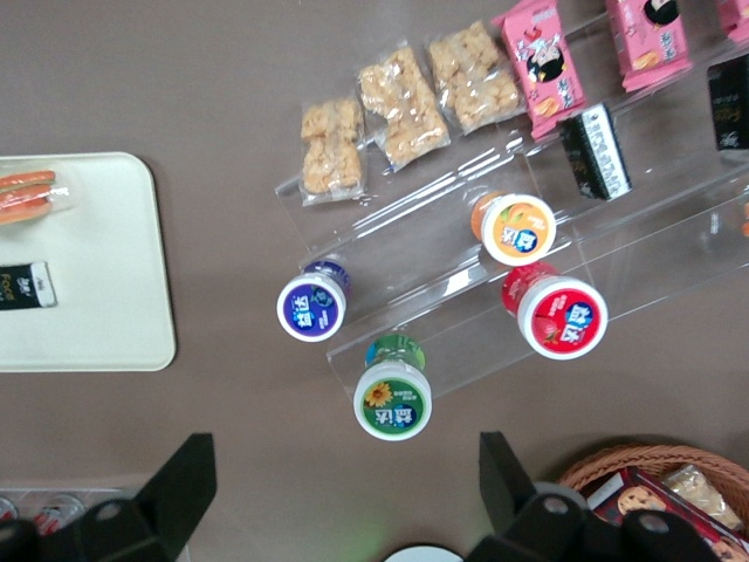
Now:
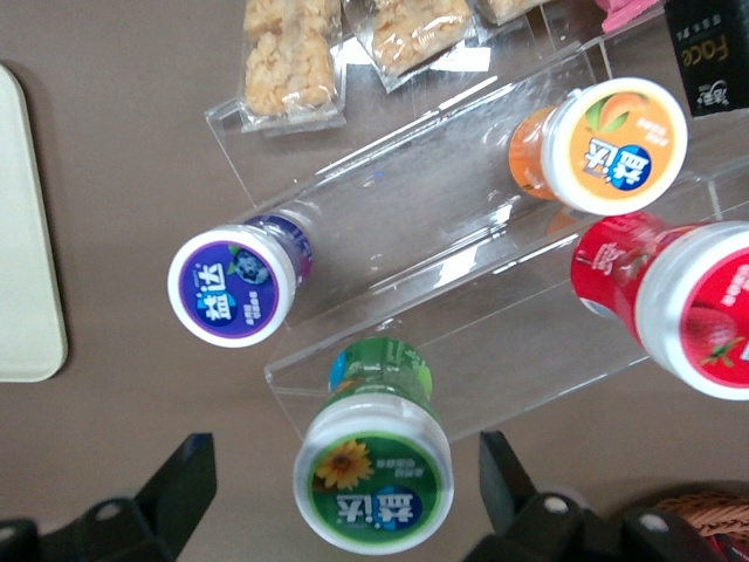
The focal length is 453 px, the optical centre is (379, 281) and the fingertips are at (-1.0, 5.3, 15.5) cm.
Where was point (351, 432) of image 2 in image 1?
[381, 379]
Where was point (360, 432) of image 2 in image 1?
[385, 378]
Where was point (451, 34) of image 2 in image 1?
[434, 142]
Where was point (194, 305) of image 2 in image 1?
[291, 318]
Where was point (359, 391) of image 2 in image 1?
[384, 361]
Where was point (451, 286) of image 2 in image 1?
[435, 303]
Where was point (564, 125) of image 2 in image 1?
[490, 218]
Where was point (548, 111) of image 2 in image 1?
[492, 197]
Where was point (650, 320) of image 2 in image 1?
[522, 322]
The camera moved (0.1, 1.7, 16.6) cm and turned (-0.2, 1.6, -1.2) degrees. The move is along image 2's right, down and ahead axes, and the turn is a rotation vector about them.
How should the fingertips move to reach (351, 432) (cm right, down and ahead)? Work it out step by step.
Match in image 1: (381, 379)
Lens distortion: small
With the camera's turn undone = (381, 379) rotated by (0.2, -1.6, 1.2) degrees = (366, 377)
Shift in y = 377 - 432 = -55 px
Pixels from centre = 377 - 281 = 96 px
Depth = (focal length * move down - pixels from centre * move ahead) / shift = (453 * 1.7 - 96 * 16.6) / (-55) = (770.1 - 1593.6) / (-55) = -823.5 / (-55) = 15.0 cm
Right of the camera = (x - centre x) * depth / focal length = (351 - 379) * 15.0 / 453 = -0.9 cm
Down from the camera = (y - centre y) * depth / focal length = (432 - 281) * 15.0 / 453 = 5.0 cm
From the fingertips = (right, down, depth) - fingertips = (-0.9, 5.0, 15.0) - (-1.0, 5.3, 15.5) = (0.1, -0.3, -0.5) cm
Between the fingers? yes
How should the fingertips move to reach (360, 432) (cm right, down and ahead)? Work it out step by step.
Match in image 1: (385, 378)
Lens distortion: small
With the camera's turn undone = (385, 378) rotated by (0.2, -1.6, 1.2) degrees = (370, 376)
Shift in y = 376 - 432 = -56 px
Pixels from centre = 376 - 281 = 95 px
Depth = (focal length * move down - pixels from centre * move ahead) / shift = (453 * 1.7 - 95 * 16.6) / (-56) = (770.1 - 1577) / (-56) = -806.9 / (-56) = 14.4 cm
Right of the camera = (x - centre x) * depth / focal length = (360 - 379) * 14.4 / 453 = -0.6 cm
Down from the camera = (y - centre y) * depth / focal length = (432 - 281) * 14.4 / 453 = 4.8 cm
From the fingertips = (right, down, depth) - fingertips = (-0.6, 4.8, 14.4) - (-1.0, 5.3, 15.5) = (0.4, -0.5, -1.1) cm
Between the fingers? yes
